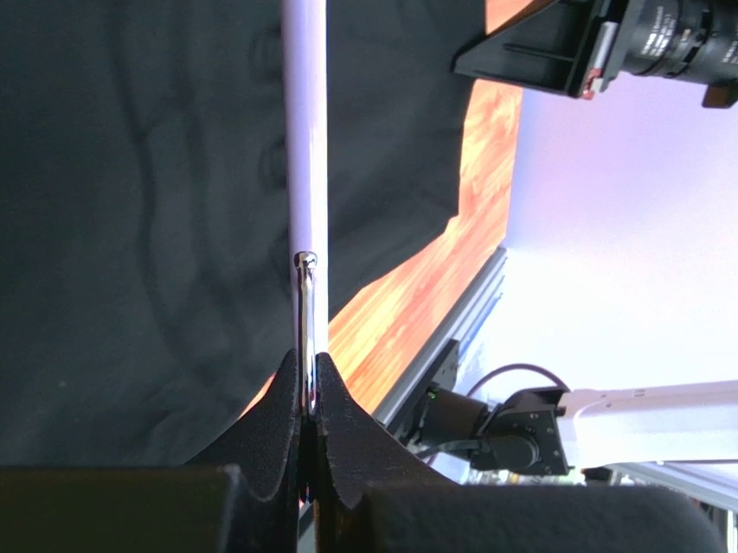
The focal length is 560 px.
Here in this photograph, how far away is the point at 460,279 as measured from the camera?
0.643 meters

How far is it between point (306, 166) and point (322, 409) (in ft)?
0.168

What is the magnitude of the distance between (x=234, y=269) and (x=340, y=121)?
11.4 centimetres

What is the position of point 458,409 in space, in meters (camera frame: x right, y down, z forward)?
(0.088, 0.134, 0.568)

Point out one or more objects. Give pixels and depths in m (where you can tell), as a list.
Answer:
- pale hanger (304, 119)
- hook (306, 327): 0.124 m
- dark trousers (11, 171): 0.135 m

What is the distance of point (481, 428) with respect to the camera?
0.553 metres

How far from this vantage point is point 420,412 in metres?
0.571

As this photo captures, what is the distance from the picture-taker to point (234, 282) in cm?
23.9

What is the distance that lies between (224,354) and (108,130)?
107 millimetres

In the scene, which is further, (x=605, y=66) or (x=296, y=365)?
(x=605, y=66)

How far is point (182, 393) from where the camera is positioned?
211 millimetres

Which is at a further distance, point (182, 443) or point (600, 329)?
point (600, 329)

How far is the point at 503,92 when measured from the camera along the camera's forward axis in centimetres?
62.2

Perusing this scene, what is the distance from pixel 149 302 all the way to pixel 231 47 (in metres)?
0.102

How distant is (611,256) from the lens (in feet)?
2.471

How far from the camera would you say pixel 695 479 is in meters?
0.806

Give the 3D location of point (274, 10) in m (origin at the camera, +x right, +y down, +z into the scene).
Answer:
(-0.039, -0.110, 0.231)

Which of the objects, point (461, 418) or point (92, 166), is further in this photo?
point (461, 418)
